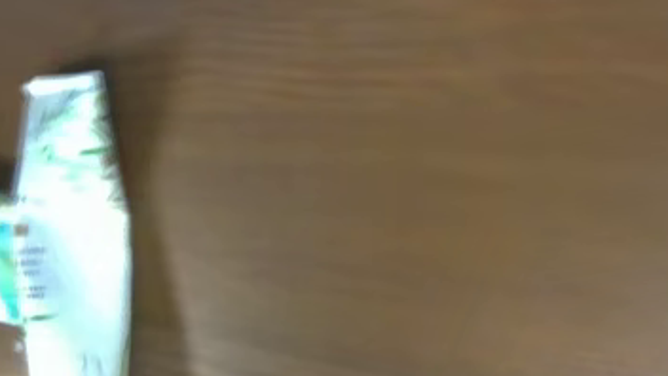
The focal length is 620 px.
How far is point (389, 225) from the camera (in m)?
0.288
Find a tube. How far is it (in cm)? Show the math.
Location: (71, 230)
Endpoints: (16, 269), (129, 269)
Apparent size = 129 − 16 = 113 px
Real size ≈ 5.9 cm
Distance from the camera = focal length × real size / apparent size = 620 × 5.9 / 113 = 32.4 cm
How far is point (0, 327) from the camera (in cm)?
41.0
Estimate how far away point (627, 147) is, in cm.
24.3
